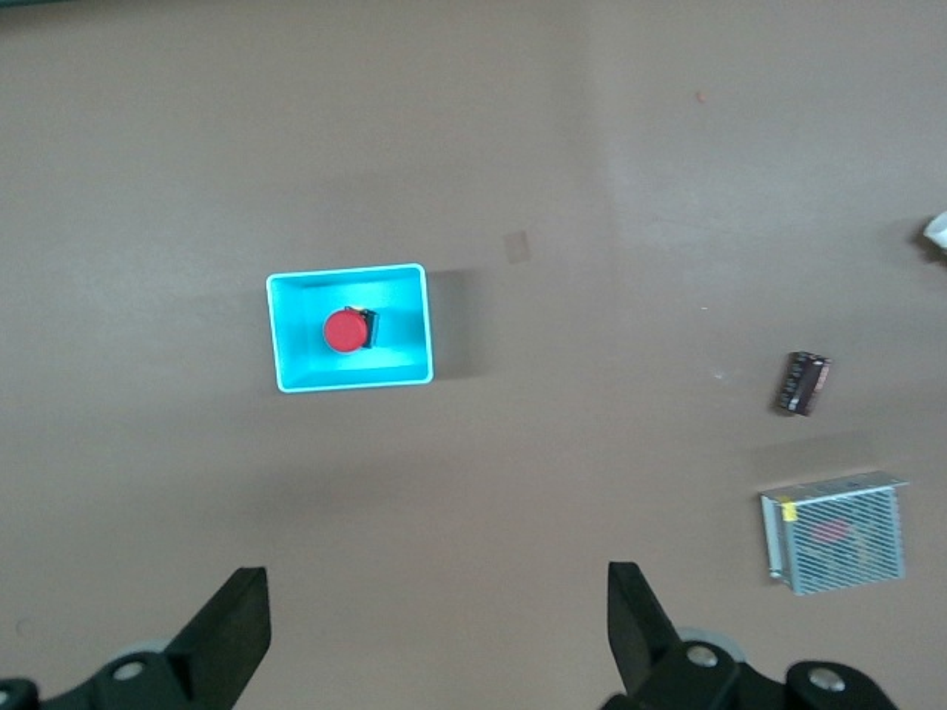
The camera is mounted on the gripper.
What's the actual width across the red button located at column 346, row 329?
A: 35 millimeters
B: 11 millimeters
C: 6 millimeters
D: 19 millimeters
A
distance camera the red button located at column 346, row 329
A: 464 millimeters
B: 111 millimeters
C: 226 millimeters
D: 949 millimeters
A
